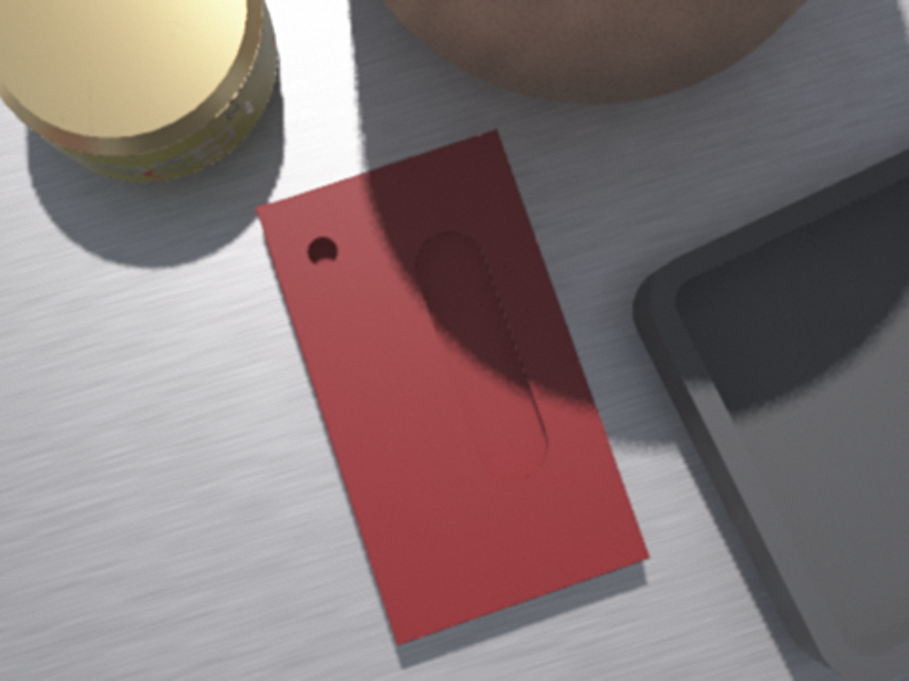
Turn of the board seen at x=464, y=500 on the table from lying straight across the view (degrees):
71
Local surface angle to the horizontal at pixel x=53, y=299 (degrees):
0
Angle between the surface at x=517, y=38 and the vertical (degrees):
1
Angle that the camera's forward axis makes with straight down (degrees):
6
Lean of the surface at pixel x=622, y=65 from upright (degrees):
2
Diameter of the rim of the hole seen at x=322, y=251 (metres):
0.01
